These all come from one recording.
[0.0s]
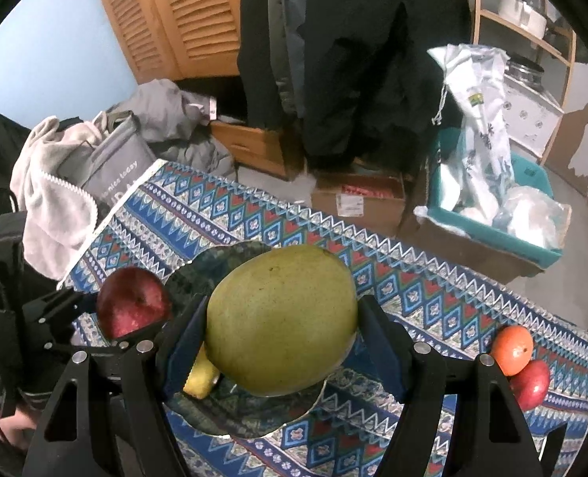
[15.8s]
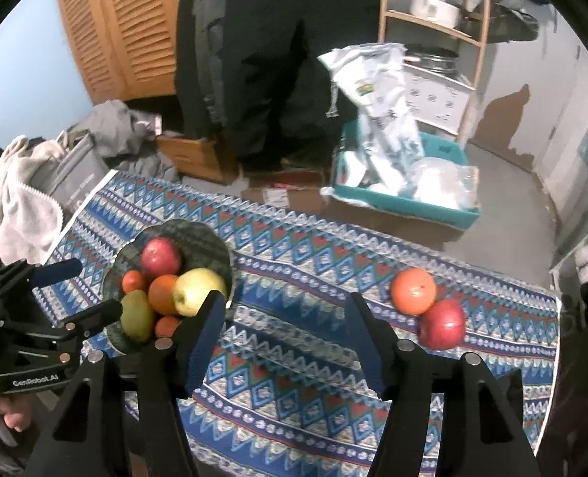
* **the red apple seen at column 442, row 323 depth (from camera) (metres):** 0.256
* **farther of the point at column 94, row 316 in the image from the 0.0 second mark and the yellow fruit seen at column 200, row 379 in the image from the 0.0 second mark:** point at column 94, row 316 in the image from the 0.0 second mark
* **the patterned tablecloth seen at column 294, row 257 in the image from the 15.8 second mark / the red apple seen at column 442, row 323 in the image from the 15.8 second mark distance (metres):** 0.227
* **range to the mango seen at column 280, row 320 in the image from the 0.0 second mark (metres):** 0.087
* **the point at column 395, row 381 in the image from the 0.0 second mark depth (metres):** 0.065
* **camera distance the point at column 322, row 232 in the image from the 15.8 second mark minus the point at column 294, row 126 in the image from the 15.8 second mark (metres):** -0.226
